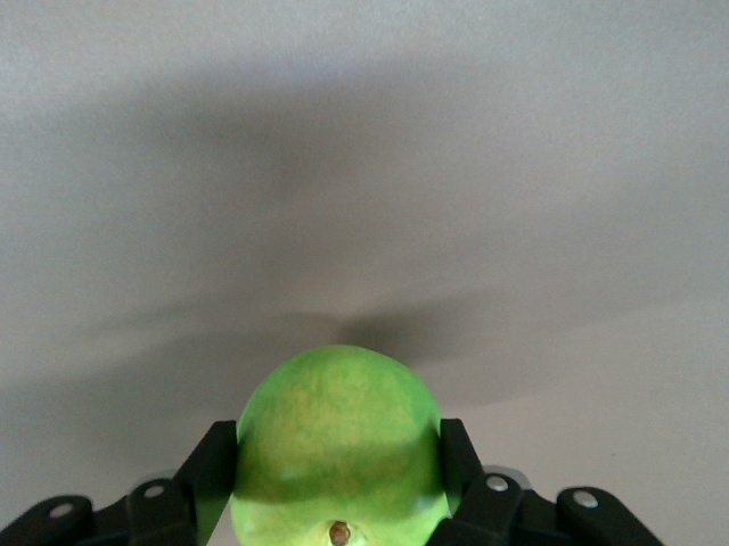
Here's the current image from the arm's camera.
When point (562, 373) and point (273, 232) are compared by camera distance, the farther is point (562, 373).
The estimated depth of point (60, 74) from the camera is 6 inches.
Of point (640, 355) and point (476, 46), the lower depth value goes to point (476, 46).
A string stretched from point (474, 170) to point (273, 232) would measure 3 inches.
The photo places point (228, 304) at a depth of 8 inches.
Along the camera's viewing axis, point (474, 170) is 7 inches out.
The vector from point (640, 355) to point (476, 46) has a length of 7 inches.
